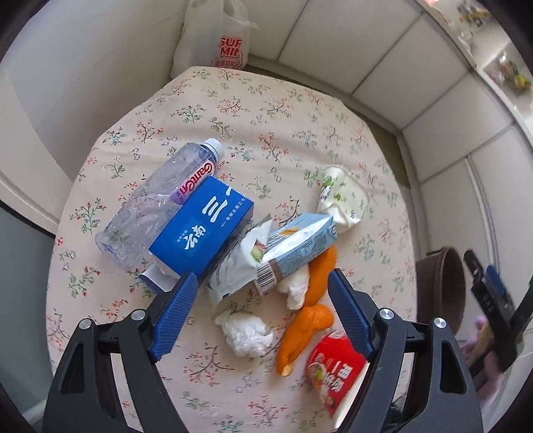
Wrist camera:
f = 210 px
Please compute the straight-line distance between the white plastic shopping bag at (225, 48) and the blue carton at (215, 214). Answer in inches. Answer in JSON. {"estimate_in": 26.8}
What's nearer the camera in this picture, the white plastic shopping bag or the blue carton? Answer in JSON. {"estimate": "blue carton"}
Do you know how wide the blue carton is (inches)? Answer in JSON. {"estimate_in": 2.3}
